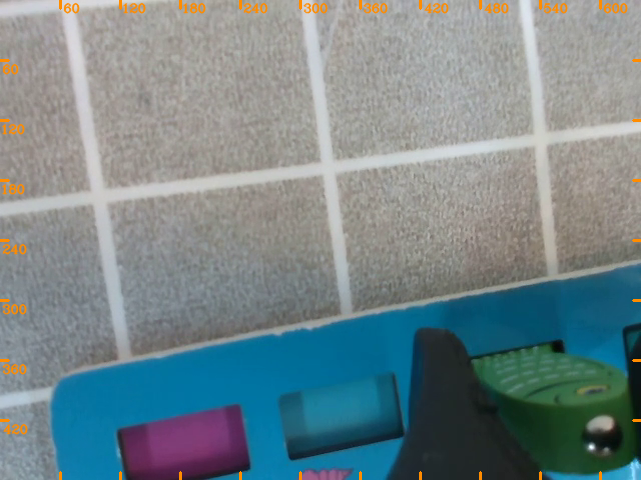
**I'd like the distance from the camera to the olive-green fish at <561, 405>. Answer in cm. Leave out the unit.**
10.2

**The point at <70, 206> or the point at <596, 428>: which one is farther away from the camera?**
point at <70, 206>

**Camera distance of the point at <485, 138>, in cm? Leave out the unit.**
14.8

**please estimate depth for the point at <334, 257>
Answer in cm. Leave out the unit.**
14.3

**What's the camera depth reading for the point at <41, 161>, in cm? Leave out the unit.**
13.7

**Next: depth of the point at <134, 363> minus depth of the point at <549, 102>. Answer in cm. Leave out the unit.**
-2.0

